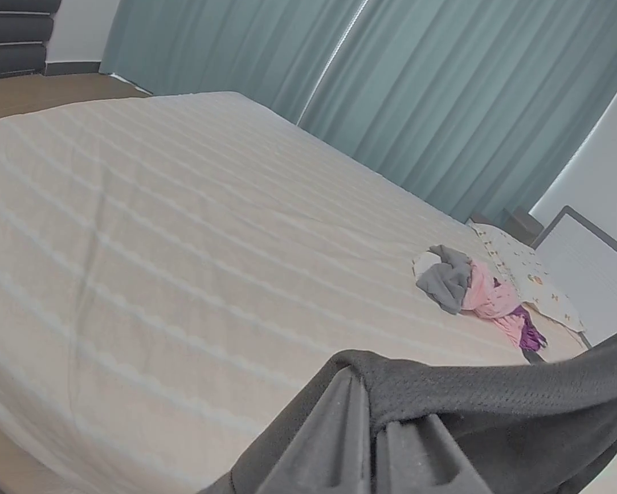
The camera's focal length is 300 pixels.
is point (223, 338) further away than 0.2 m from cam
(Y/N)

Y

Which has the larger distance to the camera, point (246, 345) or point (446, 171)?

point (446, 171)

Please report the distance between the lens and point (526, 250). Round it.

1.4 m

